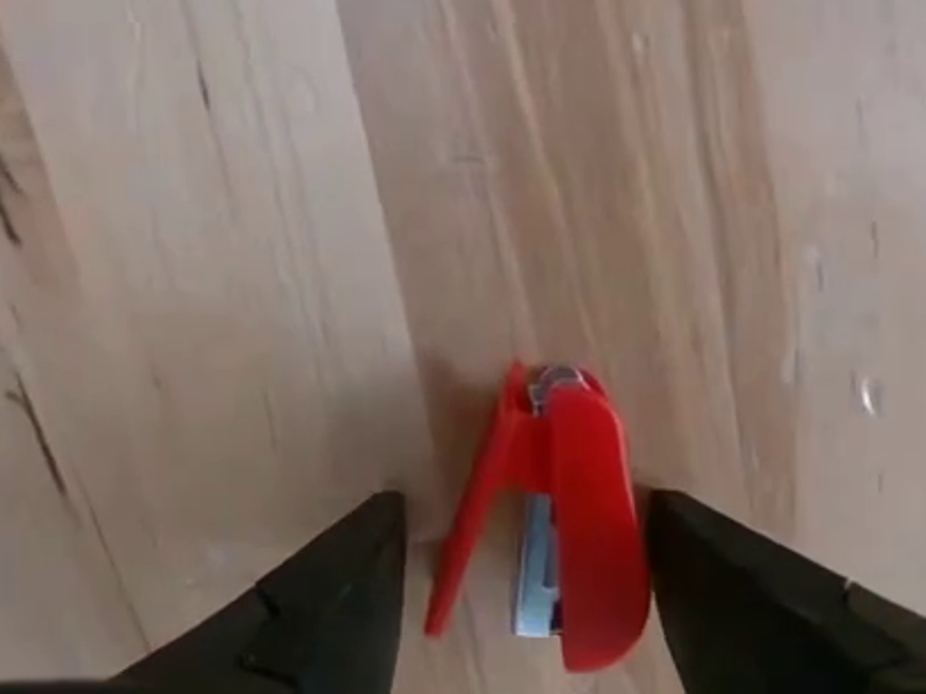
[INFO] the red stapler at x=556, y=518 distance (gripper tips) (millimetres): 11
